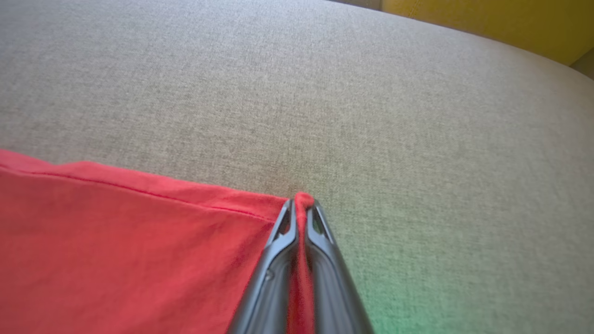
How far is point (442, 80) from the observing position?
0.157 m

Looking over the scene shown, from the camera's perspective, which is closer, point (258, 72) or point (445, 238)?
point (445, 238)

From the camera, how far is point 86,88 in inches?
4.66

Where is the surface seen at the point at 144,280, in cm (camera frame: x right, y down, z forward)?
(-5.4, 4.0, 8.0)

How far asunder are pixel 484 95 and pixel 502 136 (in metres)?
0.034

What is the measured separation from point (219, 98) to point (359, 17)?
134 mm

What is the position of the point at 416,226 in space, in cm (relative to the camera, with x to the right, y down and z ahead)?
(5.4, 2.7, 10.4)

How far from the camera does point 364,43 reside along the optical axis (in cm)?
16.4

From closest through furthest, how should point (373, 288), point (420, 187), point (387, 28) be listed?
point (373, 288)
point (420, 187)
point (387, 28)

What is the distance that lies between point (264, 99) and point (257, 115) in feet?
0.040

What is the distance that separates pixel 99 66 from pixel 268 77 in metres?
0.097

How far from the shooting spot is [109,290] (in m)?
0.078

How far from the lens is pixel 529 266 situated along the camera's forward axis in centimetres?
10.4

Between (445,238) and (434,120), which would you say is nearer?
(445,238)

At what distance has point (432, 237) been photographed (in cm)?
10.3

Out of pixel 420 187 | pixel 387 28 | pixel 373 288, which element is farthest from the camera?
pixel 387 28

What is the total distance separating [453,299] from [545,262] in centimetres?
5.9

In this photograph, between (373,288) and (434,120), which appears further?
(434,120)

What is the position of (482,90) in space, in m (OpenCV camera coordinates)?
(0.131, -0.054, 0.159)

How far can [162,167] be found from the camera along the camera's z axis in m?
0.102

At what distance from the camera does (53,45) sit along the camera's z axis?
13.2 centimetres

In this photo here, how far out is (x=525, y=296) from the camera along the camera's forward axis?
97mm

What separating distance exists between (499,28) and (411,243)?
0.321 m
